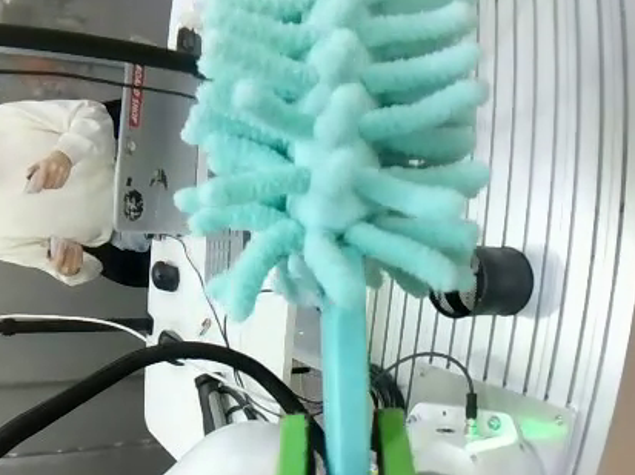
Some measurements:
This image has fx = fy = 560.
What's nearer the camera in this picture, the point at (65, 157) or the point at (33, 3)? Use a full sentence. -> Looking at the point at (65, 157) and the point at (33, 3), the camera sits closer to the point at (65, 157).
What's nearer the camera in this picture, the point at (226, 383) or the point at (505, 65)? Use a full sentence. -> Looking at the point at (226, 383) and the point at (505, 65), the camera sits closer to the point at (505, 65).
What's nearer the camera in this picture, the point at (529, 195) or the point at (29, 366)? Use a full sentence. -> Looking at the point at (529, 195) and the point at (29, 366), the camera sits closer to the point at (529, 195).
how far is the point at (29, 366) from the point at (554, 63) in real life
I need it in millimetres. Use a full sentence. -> The real-world distance between the point at (554, 63) and the point at (29, 366) is approximately 2378 mm.
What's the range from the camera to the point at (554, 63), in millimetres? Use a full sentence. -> Relative to the camera, the point at (554, 63) sits at a depth of 568 mm.
